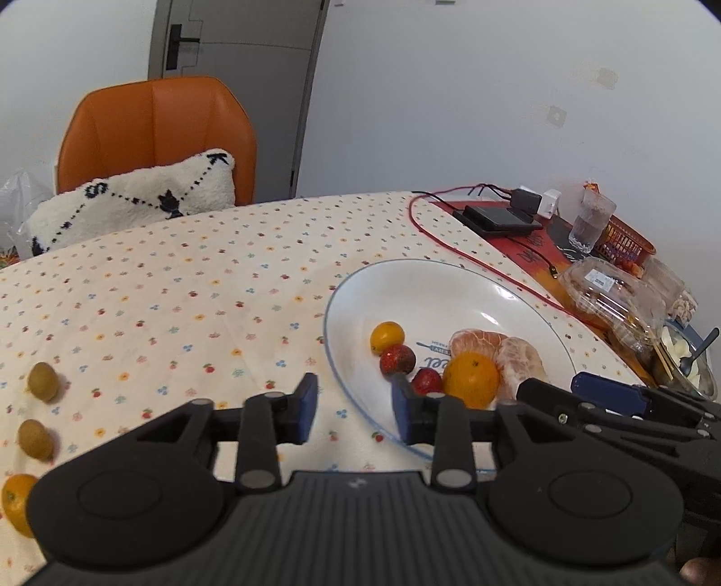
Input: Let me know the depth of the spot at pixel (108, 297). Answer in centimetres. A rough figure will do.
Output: 25 centimetres
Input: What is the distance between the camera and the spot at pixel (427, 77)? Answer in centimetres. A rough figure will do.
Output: 101 centimetres
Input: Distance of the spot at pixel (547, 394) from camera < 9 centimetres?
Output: no
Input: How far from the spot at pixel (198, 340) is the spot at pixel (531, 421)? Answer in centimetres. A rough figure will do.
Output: 23 centimetres
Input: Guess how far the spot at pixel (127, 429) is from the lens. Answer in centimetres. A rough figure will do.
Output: 17 centimetres
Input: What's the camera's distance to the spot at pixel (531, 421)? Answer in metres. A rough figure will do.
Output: 0.08 metres
